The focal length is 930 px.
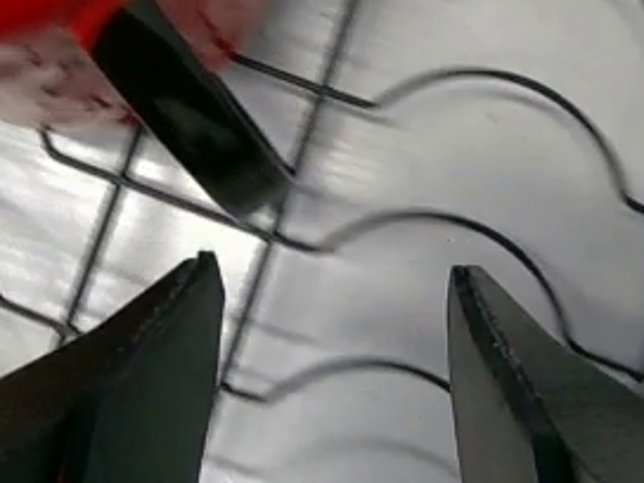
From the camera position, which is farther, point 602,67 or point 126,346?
point 602,67

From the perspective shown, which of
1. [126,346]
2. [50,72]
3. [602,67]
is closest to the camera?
[126,346]

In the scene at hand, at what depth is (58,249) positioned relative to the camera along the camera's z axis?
0.235 metres

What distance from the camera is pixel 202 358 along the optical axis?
0.464 ft

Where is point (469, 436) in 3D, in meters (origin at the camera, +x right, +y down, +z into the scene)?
(0.020, 0.026, 0.126)

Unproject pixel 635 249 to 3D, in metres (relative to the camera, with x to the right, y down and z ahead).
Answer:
(0.079, 0.002, 0.230)

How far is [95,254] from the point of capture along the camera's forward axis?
23.5cm

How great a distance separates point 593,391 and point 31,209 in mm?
175

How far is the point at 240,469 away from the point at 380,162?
84 millimetres

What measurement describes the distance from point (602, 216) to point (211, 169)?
117 mm

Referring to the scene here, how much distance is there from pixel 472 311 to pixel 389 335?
110 millimetres

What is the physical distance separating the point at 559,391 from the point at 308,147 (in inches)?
5.81

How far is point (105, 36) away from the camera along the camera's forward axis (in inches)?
5.29

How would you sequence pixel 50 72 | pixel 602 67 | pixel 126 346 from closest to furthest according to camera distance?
1. pixel 126 346
2. pixel 50 72
3. pixel 602 67

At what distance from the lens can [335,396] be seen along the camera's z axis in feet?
0.770

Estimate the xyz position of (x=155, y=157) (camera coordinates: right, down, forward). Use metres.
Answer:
(-0.042, -0.021, 0.234)

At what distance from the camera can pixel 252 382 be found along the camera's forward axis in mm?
235

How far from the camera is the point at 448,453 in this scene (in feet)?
0.767

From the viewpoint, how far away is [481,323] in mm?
117

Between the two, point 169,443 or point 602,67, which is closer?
point 169,443

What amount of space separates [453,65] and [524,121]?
0.023 meters

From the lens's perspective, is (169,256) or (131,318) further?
(169,256)

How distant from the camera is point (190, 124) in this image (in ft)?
0.484
